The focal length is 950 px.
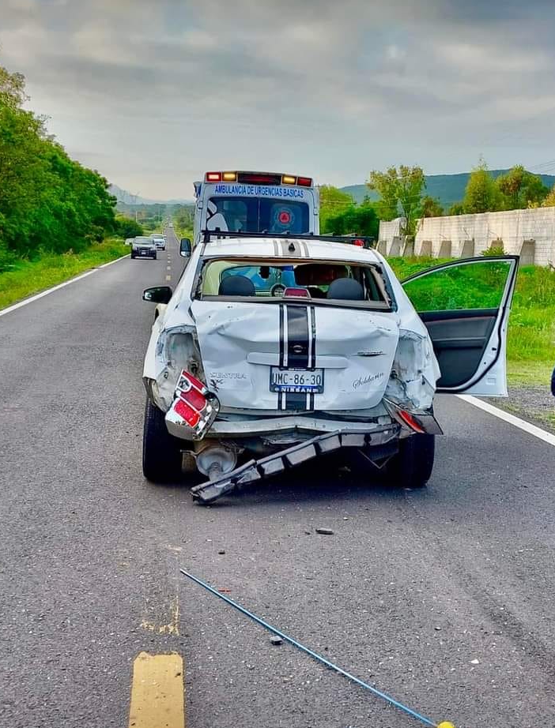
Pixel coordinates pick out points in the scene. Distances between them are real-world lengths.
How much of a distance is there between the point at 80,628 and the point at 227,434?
2147mm

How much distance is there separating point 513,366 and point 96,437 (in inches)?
299

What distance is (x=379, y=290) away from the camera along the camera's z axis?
6.96 meters

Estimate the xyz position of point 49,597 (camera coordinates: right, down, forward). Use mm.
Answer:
(-1026, 1051, 4244)

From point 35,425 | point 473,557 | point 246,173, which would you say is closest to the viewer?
point 473,557

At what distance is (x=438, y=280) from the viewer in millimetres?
27926

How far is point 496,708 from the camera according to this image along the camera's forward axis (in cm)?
335

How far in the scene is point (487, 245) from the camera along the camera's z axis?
5524 centimetres

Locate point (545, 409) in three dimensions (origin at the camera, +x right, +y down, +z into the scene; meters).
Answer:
(2.82, 0.48, 9.97)

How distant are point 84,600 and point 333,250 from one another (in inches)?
149

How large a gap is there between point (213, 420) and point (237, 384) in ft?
0.91

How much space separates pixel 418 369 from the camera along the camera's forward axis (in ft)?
20.4

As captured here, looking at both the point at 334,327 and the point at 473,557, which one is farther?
the point at 334,327

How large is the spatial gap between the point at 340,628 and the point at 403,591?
1.87 ft

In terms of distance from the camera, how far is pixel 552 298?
23804mm

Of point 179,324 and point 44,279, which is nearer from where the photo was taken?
point 179,324

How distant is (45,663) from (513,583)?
228 cm

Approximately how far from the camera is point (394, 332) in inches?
240

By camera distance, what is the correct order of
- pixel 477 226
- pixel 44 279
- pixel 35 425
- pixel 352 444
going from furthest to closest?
pixel 477 226
pixel 44 279
pixel 35 425
pixel 352 444

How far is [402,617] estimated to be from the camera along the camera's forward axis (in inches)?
164

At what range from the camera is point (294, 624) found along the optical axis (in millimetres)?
4040

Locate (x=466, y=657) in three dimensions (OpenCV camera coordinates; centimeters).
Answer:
(75, 117, 377)

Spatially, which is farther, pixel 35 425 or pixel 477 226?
pixel 477 226
